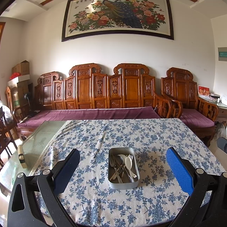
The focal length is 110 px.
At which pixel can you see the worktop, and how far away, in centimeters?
[106,206], 28.0 centimeters

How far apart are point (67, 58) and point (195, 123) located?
2045 millimetres

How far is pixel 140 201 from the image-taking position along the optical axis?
286mm

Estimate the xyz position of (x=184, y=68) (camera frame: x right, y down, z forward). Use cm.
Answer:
(115.2, -77.2, 138.4)

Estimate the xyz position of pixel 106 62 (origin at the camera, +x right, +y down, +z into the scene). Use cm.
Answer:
(-11.5, -76.0, 148.5)

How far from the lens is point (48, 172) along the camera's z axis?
0.07 m

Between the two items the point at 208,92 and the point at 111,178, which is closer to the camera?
the point at 111,178

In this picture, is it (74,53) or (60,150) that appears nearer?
(60,150)

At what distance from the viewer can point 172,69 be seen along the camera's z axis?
1.39 metres

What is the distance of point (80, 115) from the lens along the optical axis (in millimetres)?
1360

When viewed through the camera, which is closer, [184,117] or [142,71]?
[184,117]

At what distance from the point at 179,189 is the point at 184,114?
45.38 inches

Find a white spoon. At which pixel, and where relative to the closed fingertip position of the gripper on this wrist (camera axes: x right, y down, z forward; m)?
[128,163], offset (0.055, 0.188, 0.323)

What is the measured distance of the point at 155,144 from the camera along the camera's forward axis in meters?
0.60

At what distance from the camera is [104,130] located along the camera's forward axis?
0.78 metres

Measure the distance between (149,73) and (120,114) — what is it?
79.6cm

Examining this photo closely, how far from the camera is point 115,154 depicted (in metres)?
0.53

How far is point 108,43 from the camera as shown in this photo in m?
1.37

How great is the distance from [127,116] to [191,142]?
80.5 cm
